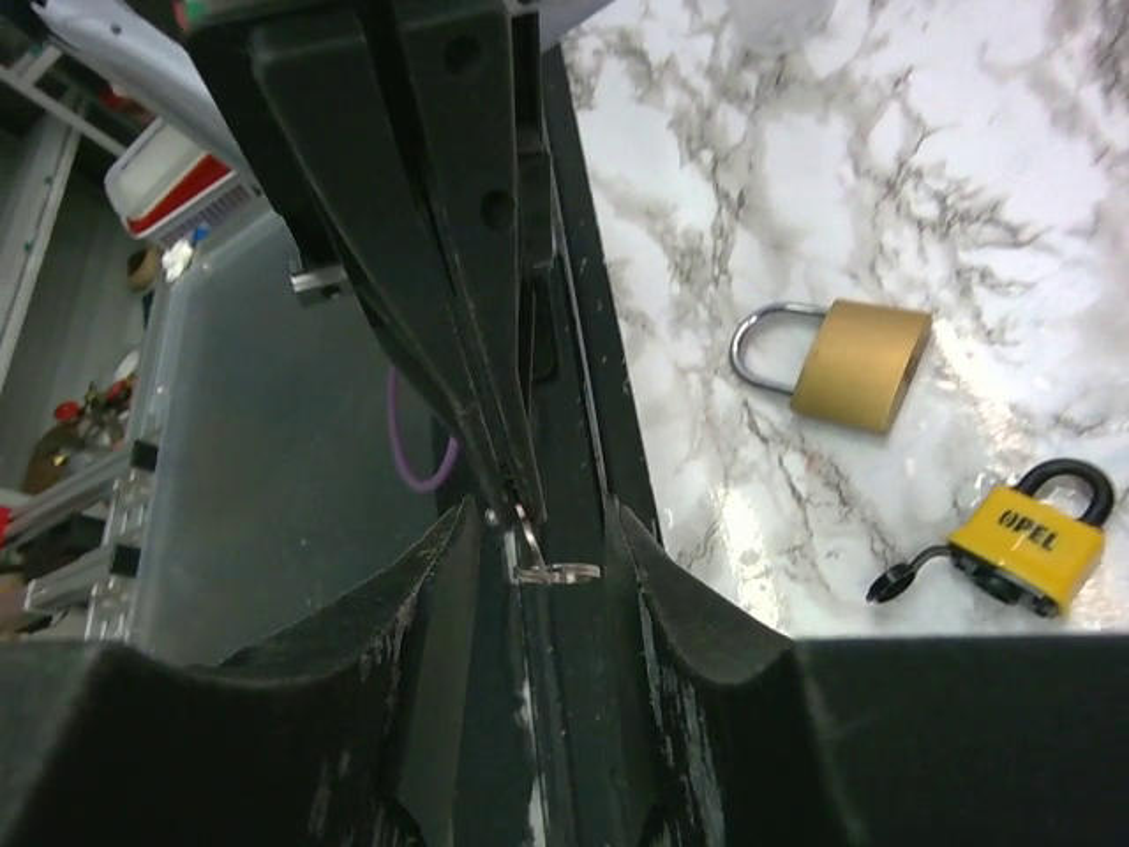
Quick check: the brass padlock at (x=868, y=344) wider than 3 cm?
yes

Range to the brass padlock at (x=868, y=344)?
34.8 cm

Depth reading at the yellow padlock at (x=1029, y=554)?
27.4 cm

